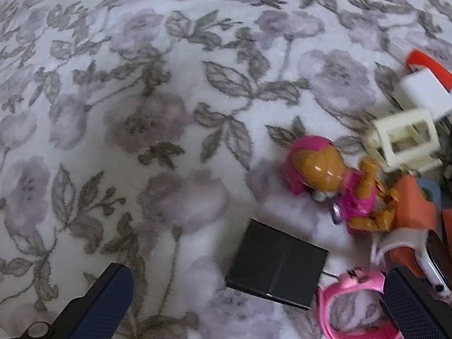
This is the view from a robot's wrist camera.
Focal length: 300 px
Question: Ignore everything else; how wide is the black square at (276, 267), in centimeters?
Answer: 4.9

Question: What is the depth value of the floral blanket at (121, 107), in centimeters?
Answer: 23.5

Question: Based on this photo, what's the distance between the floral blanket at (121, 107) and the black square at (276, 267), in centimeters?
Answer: 18.3

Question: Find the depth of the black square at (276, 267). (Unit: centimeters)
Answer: 16.2

